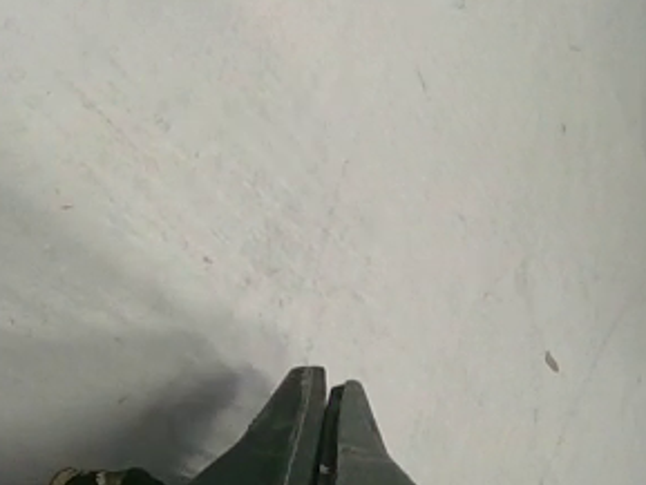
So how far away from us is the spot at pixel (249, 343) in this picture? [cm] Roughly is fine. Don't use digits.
Fifteen centimetres
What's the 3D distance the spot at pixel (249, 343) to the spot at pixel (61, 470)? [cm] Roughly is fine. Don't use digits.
Four centimetres
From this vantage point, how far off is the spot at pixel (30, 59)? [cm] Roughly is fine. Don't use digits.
Twelve centimetres
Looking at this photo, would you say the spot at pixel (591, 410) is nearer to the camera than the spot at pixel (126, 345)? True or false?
False
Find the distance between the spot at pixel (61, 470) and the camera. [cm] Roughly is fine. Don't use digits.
Twelve centimetres
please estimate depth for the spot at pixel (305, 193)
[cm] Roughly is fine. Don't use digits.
Sixteen centimetres
